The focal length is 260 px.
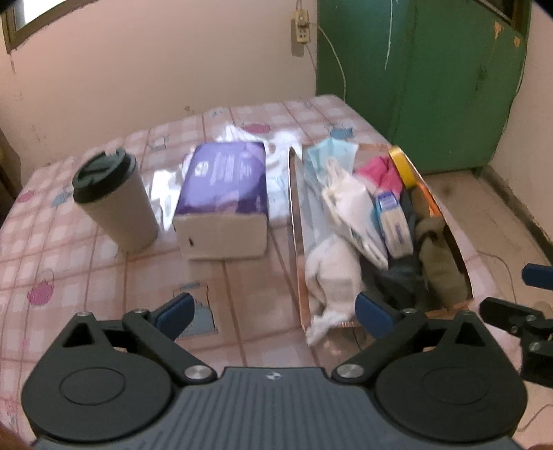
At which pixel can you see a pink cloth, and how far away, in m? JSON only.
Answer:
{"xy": [380, 170], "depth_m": 0.305}

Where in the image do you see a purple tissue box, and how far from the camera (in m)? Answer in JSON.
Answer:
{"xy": [223, 201], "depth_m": 0.253}

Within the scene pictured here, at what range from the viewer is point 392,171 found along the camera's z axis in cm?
30.1

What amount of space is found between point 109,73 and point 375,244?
1211mm

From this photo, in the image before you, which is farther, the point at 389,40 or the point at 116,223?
the point at 389,40

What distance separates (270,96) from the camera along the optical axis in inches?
44.60

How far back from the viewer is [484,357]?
5.3 centimetres

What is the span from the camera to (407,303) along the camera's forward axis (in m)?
0.22

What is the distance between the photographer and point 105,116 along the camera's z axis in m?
0.91

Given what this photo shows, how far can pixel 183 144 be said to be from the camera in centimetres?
47.3

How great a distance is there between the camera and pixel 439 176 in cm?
108.2

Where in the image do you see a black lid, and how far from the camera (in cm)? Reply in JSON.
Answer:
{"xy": [103, 176], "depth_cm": 21.8}

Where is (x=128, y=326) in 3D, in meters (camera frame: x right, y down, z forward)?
(-0.053, 0.032, 0.078)

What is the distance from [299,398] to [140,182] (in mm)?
294

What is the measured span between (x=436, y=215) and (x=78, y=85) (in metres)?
1.34

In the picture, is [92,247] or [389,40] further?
[389,40]

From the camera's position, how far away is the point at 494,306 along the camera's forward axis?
121 mm

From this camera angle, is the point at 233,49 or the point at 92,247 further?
the point at 233,49

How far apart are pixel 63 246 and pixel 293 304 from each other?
1.240 ft

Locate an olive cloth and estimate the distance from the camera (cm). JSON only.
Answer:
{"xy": [441, 267], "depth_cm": 23.1}

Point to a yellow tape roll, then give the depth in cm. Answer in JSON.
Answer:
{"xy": [402, 166], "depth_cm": 29.1}

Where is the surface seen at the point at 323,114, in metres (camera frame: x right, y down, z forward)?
(0.105, -0.278, 0.535)

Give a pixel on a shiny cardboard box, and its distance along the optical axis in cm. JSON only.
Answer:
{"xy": [294, 222], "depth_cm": 32.0}
